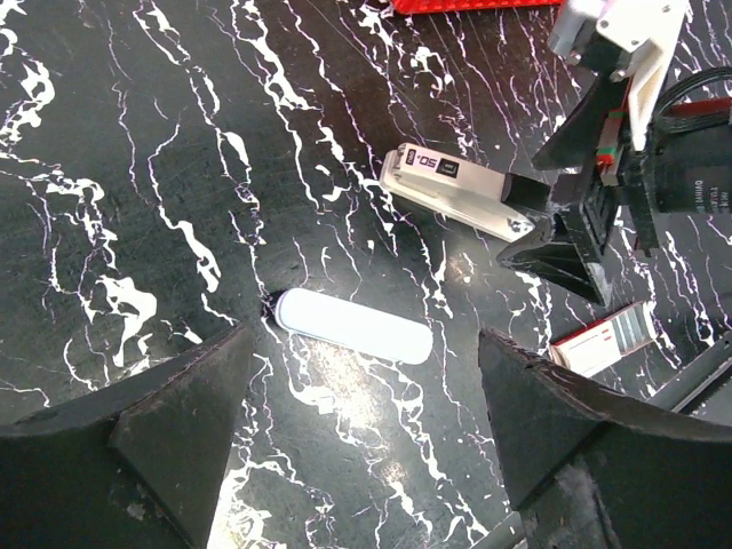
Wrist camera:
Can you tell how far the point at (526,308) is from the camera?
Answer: It's 0.399 m away.
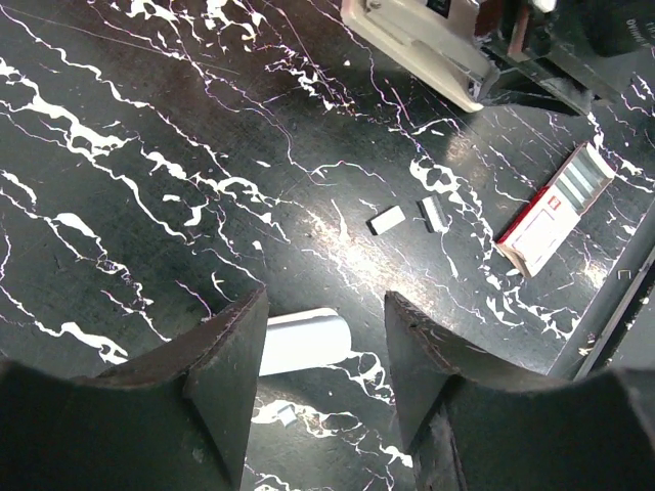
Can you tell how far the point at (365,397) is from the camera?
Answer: It's 0.304 m away.
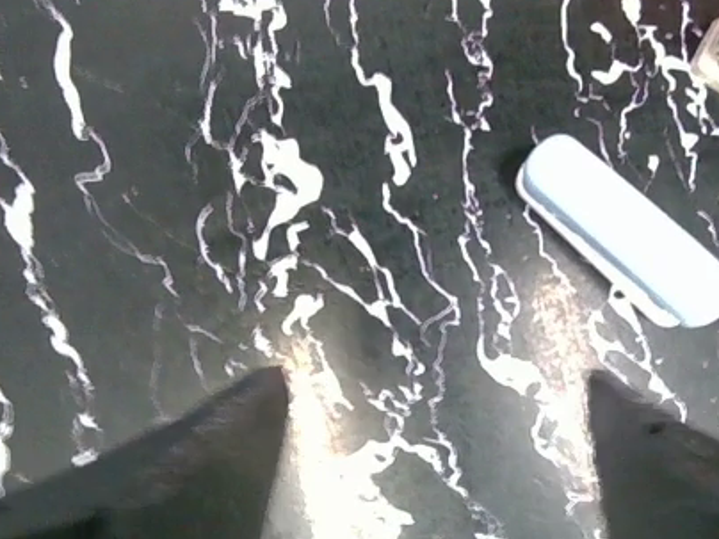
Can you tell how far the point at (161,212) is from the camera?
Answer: It's 0.337 m away.
